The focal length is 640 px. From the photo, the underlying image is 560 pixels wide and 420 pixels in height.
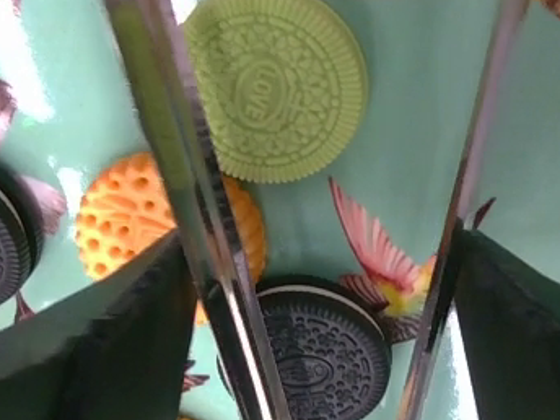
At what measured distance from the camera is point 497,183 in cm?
14.5

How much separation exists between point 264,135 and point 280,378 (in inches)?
2.63

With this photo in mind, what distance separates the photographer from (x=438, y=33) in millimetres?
130

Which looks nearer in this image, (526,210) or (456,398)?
(526,210)

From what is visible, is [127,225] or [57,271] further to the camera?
[57,271]

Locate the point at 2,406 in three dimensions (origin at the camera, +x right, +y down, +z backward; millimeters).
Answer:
(-27, 19, -65)

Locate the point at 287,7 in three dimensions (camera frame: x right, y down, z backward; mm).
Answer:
(2, -41, -126)

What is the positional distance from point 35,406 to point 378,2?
3.87 inches

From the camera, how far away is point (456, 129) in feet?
0.46

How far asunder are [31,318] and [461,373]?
121 millimetres

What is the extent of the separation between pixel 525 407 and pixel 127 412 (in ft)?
0.20

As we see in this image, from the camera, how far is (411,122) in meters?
0.14

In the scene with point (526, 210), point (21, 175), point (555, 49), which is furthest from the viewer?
point (21, 175)

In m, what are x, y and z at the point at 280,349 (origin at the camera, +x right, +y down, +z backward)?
(0.001, 0.035, -0.166)

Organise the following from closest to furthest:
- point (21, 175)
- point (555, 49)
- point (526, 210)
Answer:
point (555, 49) → point (526, 210) → point (21, 175)

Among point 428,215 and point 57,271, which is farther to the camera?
point 57,271

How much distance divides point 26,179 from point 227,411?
0.09m

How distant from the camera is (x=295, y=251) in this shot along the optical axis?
16.4cm

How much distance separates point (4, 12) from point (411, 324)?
4.96 inches

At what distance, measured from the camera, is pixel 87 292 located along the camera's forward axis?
10.6cm

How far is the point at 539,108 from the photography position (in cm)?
13.4

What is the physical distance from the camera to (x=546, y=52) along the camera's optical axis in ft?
0.42

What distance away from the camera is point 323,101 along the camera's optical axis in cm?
13.5
